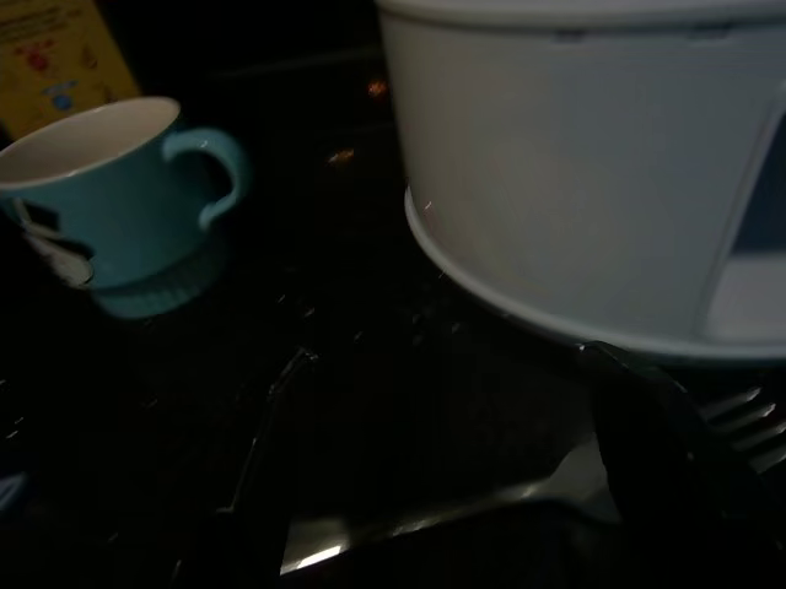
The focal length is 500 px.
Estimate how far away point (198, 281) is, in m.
0.236
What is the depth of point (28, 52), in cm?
22.7
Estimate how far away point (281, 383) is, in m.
0.088
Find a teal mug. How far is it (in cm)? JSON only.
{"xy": [118, 185], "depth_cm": 19.4}
